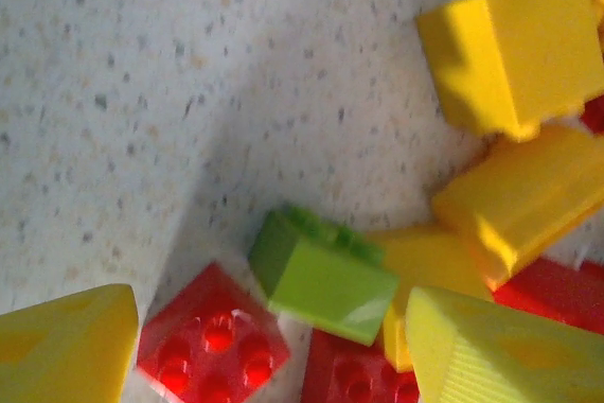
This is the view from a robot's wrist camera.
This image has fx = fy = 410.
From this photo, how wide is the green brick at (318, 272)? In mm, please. approx. 29 millimetres
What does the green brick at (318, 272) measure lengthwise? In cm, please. approx. 4.2 centimetres
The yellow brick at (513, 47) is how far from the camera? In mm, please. approx. 107 millimetres
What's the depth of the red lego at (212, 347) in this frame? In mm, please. approx. 109 millimetres
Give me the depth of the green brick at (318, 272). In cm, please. approx. 10.4 centimetres
